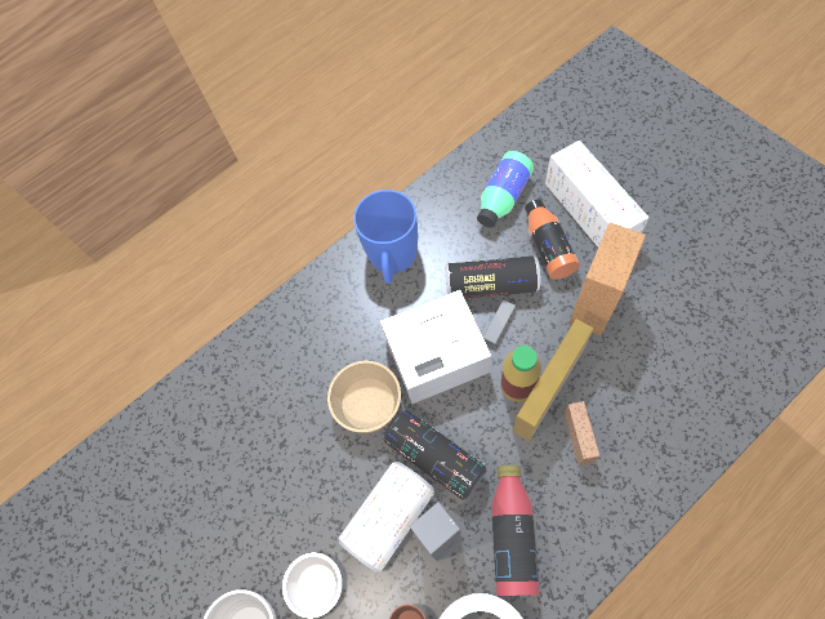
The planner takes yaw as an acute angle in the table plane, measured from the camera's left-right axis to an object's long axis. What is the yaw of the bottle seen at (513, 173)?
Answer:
62 deg
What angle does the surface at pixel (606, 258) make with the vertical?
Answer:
90 deg
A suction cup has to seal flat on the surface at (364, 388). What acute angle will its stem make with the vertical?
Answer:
0 deg
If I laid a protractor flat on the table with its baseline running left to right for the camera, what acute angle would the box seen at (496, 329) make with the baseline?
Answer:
61 deg
